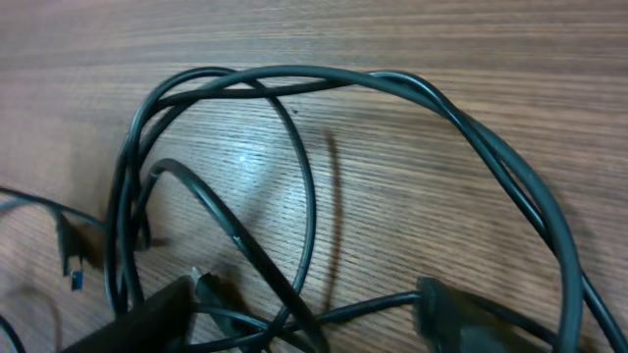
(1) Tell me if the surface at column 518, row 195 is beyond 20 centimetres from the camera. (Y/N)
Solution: N
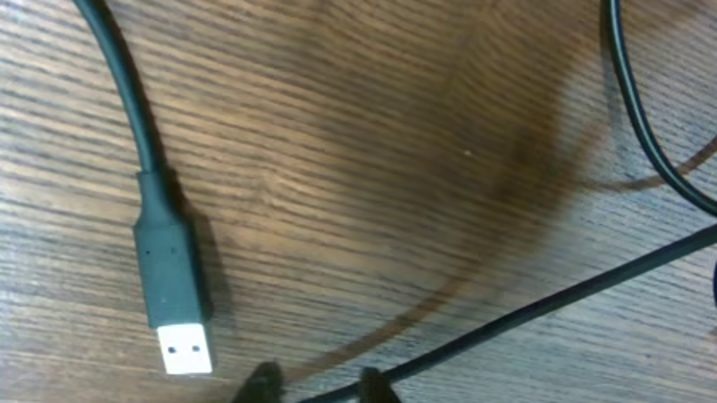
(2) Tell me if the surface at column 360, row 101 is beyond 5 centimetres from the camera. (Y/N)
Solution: Y
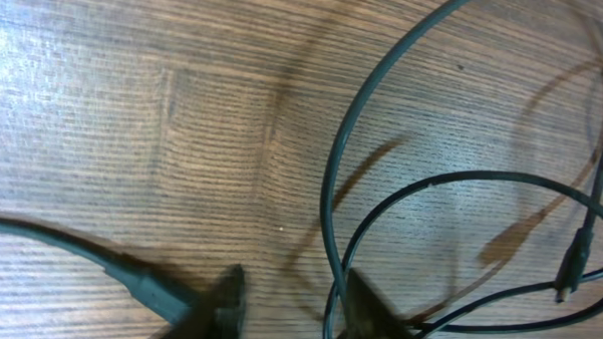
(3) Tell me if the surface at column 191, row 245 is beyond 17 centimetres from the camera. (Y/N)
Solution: N
